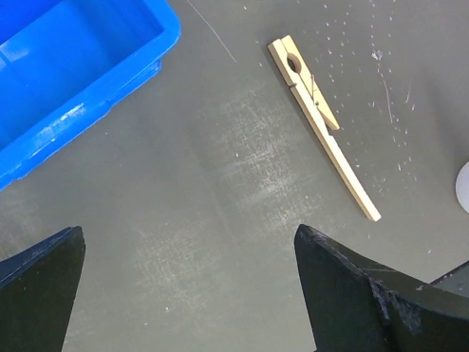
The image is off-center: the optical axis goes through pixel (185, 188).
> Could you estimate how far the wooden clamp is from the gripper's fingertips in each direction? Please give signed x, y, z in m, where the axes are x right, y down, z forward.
0.083, -0.128, 0.154
